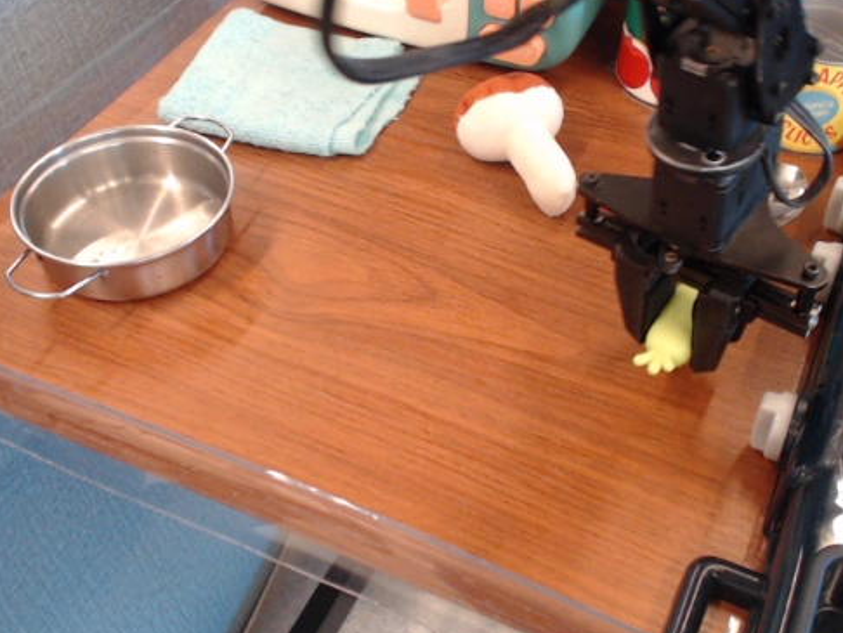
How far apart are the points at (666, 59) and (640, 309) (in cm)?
12.0
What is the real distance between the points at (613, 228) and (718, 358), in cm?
6.6
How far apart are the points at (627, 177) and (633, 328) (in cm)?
6.5
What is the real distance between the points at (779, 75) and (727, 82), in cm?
1.8
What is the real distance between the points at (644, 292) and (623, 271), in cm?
1.2
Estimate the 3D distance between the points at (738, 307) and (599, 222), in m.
0.068
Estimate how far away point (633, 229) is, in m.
0.410
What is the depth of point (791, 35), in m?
0.324
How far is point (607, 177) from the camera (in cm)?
41.5
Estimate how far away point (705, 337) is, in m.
0.411
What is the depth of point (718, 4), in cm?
28.5
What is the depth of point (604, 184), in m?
0.413
